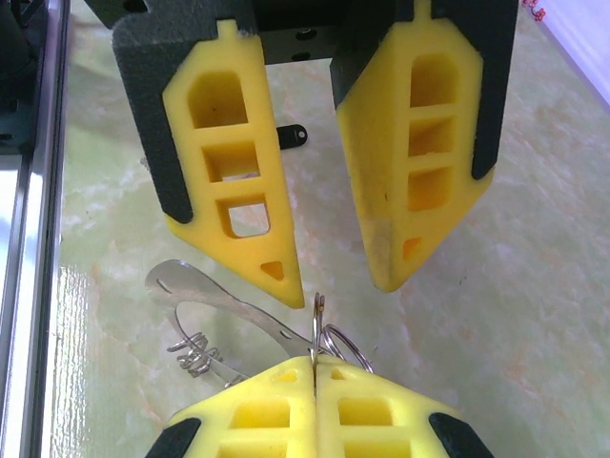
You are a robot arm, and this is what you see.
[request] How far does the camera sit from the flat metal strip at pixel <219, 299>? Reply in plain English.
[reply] About 0.281 metres from the camera.
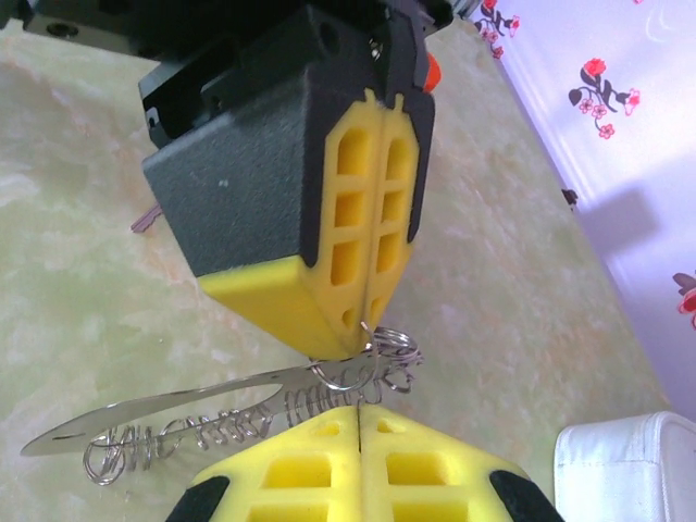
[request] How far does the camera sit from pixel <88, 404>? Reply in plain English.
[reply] About 0.237 metres from the camera.
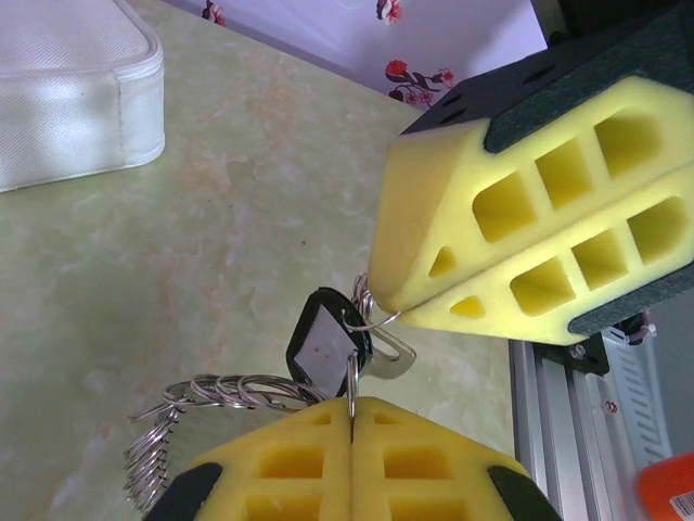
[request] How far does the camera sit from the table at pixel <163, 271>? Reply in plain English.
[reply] About 0.311 metres from the camera.
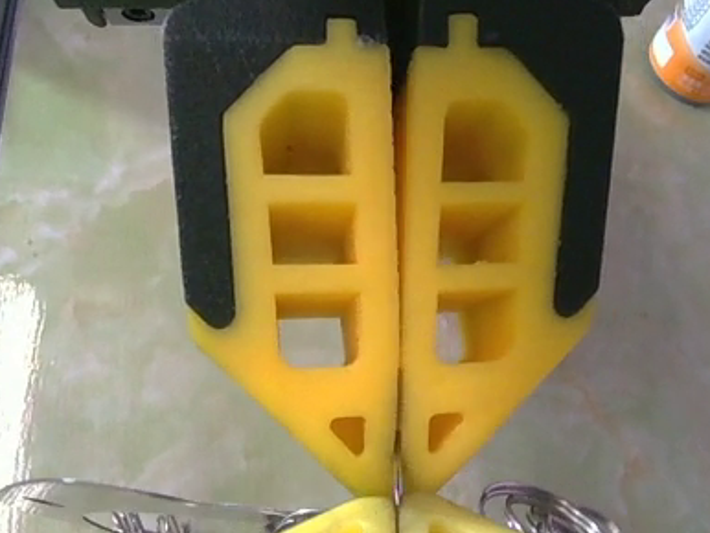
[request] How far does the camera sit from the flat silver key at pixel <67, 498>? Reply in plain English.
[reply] About 0.271 metres from the camera.
